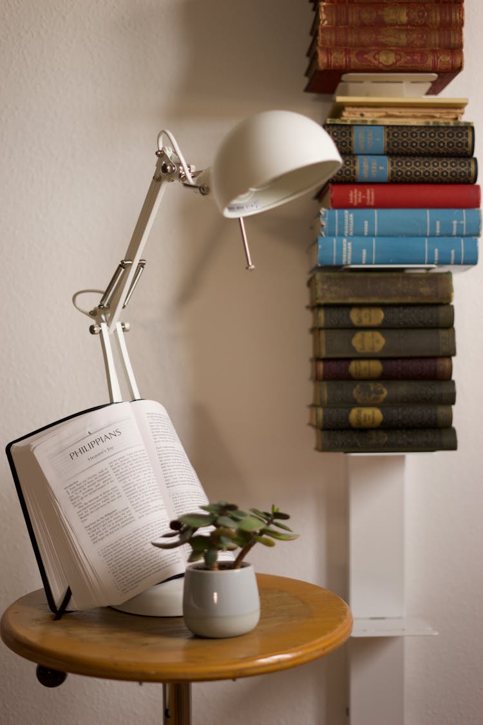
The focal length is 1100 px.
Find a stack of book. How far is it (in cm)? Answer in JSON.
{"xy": [382, 360], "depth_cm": 141.8}
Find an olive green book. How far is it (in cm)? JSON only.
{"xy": [381, 417], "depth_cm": 140.1}
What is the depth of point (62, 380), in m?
1.513
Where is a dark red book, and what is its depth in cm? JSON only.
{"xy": [383, 369], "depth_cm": 141.5}
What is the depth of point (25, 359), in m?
1.510
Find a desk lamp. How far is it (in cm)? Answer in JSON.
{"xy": [236, 193], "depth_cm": 105.2}
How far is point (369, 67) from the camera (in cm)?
140.7
